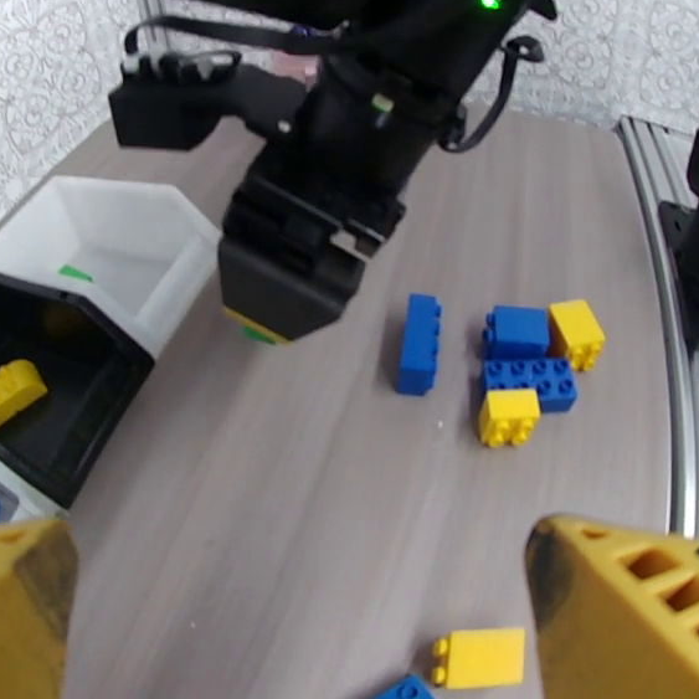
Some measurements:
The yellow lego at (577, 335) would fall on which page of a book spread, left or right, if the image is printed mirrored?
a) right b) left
b)
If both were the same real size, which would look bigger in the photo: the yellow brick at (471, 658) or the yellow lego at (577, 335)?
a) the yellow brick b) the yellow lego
a)
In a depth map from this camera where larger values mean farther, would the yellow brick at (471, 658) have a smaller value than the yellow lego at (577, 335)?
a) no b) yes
b)
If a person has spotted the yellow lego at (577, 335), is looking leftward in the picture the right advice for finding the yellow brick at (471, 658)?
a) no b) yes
b)
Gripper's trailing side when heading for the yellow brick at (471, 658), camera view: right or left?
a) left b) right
a)
